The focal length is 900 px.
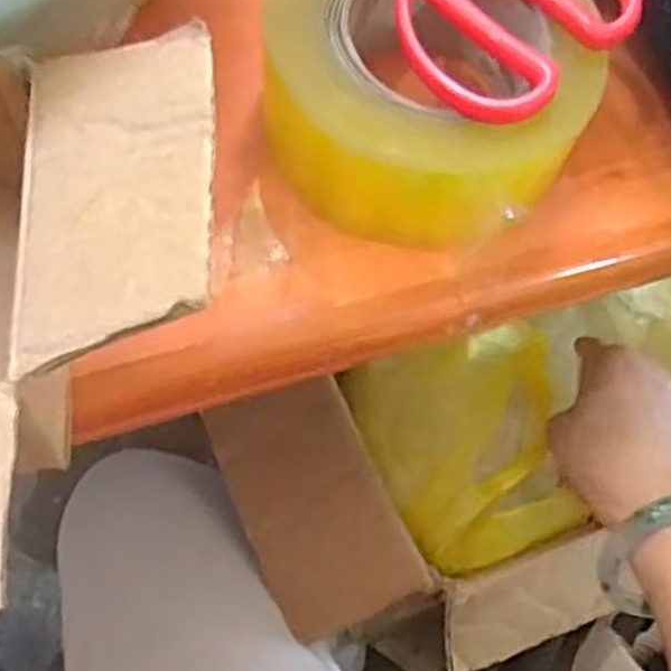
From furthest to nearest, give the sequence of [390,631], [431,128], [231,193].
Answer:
[390,631], [231,193], [431,128]

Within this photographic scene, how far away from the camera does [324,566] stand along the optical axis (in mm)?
461

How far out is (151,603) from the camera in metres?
0.47

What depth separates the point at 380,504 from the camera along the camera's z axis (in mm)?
455

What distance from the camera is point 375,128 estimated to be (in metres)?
0.30

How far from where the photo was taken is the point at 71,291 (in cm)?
23.9

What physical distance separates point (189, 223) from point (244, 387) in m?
0.11

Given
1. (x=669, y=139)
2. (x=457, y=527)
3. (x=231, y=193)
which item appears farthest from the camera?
(x=457, y=527)

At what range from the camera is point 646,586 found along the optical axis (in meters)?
0.38

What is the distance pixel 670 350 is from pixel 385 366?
208mm

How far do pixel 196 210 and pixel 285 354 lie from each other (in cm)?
9.9

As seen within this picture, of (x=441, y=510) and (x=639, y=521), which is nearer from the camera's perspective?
(x=639, y=521)

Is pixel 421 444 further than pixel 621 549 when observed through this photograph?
Yes

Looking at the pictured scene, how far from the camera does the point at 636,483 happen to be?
15.47 inches

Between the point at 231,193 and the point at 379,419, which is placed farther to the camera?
the point at 379,419

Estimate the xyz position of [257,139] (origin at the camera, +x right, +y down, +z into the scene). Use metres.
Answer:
(-0.031, -0.077, 0.358)

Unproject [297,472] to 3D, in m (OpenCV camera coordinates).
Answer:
(-0.019, 0.071, 0.471)

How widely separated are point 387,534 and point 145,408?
179mm

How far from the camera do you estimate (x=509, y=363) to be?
48.4 cm

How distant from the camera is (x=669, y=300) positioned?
52.9 centimetres

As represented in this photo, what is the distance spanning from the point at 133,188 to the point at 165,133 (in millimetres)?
19

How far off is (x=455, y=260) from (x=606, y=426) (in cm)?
13.4

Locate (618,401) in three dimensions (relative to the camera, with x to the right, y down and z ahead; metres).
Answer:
(0.135, 0.031, 0.422)
